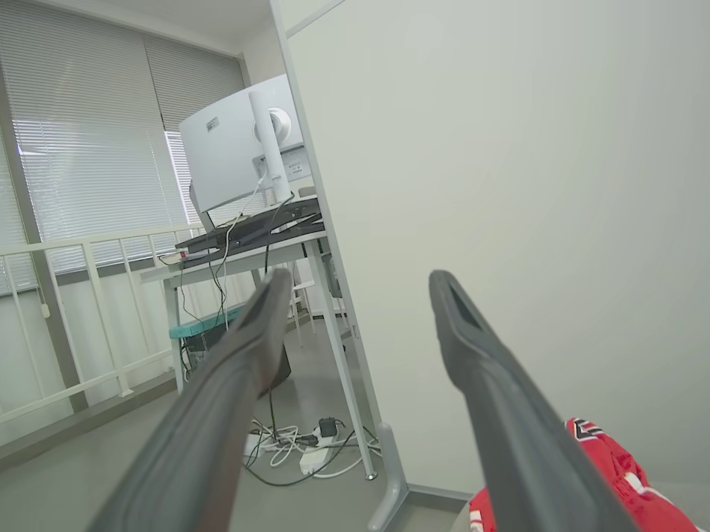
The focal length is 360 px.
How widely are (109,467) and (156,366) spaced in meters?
0.946

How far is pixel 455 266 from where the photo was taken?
0.747 m

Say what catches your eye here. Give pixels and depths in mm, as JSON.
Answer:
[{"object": "pale partition wall", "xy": [562, 185], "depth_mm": 615}]

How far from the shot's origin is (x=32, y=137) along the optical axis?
7.087 ft

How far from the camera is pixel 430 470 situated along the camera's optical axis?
89.0cm

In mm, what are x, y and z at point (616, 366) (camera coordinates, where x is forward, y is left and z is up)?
(627, -469, -181)

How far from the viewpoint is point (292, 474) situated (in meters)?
1.256

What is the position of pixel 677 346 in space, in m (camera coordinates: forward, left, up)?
(0.571, -0.538, -0.135)

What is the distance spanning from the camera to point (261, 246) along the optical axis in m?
1.141

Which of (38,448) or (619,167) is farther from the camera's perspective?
(38,448)

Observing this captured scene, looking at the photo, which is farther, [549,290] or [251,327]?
[549,290]

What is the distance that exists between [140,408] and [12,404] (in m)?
0.643

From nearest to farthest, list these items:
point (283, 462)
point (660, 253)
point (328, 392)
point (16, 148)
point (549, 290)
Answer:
1. point (660, 253)
2. point (549, 290)
3. point (283, 462)
4. point (328, 392)
5. point (16, 148)

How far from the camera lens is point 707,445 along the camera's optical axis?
1.874ft

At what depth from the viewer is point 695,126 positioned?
1.647 ft

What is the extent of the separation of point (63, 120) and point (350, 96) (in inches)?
96.78

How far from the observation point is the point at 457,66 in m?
0.662

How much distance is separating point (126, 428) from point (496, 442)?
251.0 cm
